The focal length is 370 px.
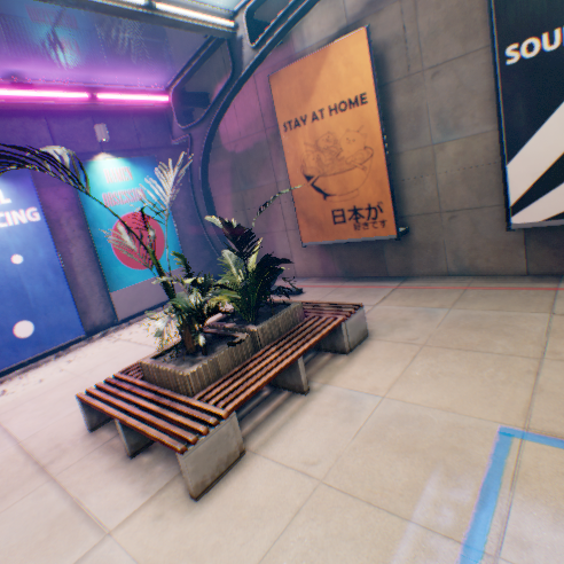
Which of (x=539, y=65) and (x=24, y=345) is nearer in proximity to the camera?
(x=539, y=65)

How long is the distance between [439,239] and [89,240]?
8.85m

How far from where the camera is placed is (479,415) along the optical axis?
4.16 meters

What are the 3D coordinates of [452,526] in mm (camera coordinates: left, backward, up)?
(-1333, -3032, -1919)

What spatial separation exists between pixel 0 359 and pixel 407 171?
1015 centimetres

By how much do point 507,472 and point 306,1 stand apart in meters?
8.20

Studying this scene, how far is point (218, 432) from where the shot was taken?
3.97 meters

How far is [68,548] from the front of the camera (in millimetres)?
3520

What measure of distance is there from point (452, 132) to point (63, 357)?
10308mm

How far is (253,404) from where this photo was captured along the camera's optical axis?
525cm

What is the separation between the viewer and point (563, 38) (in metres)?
5.64

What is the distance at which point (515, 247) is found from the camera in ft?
25.4

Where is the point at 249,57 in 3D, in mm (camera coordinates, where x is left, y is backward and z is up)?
(769, -8292, 5222)

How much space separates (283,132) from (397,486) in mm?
8088

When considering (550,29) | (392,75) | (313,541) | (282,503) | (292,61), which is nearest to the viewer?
(313,541)

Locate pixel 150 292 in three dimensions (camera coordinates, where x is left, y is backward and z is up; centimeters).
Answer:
(394, -1083, -31)

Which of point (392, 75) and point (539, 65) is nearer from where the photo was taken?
point (539, 65)

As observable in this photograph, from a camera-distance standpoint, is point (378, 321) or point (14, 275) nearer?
point (378, 321)

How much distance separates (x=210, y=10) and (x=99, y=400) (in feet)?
25.9

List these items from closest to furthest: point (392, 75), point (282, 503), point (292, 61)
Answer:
point (282, 503), point (392, 75), point (292, 61)

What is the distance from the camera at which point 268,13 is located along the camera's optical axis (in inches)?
364

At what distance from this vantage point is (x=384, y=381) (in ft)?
16.9

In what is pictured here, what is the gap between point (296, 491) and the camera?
12.0ft
